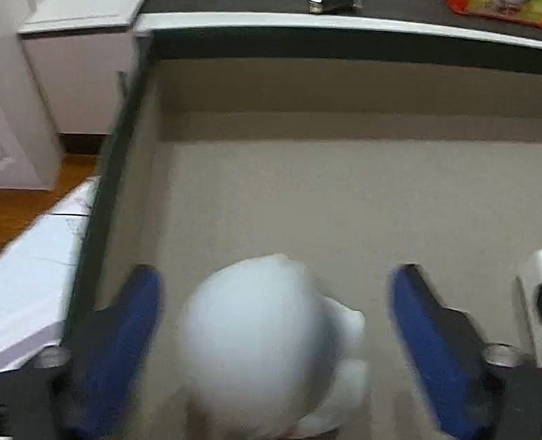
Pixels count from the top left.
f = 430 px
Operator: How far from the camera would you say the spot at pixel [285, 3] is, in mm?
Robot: 918 millimetres
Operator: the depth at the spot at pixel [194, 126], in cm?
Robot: 22.4 centimetres
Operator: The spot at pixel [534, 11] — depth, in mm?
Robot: 907 millimetres
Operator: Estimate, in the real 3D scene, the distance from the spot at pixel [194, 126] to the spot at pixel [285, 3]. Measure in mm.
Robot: 838 millimetres
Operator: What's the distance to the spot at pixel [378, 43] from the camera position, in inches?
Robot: 7.9 inches
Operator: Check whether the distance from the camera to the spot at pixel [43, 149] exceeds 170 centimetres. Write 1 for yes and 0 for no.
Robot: 0
